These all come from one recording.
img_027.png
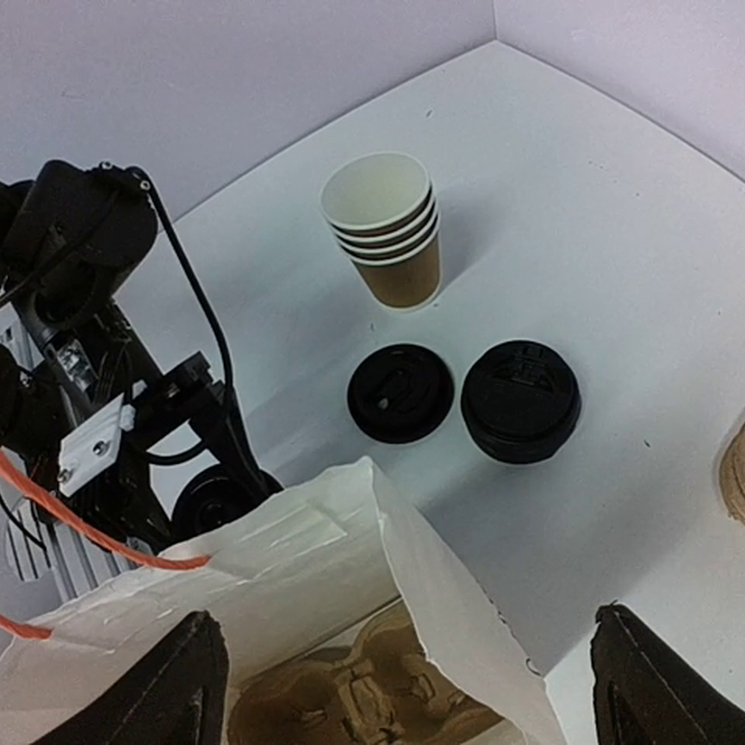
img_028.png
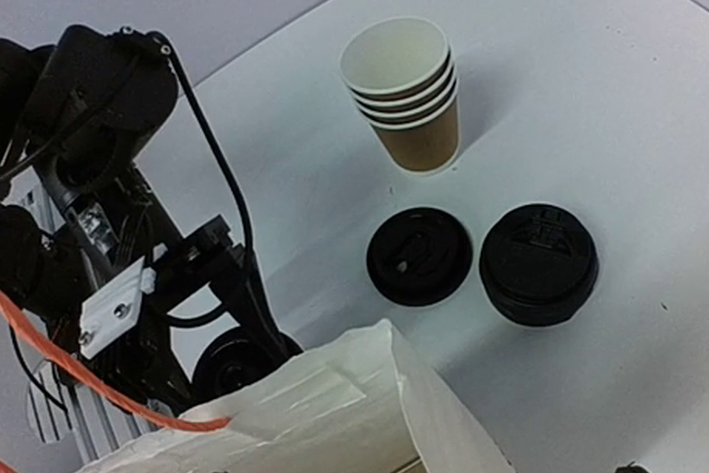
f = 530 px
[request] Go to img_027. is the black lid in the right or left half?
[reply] Right.
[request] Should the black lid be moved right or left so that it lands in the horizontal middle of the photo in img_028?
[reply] Left.
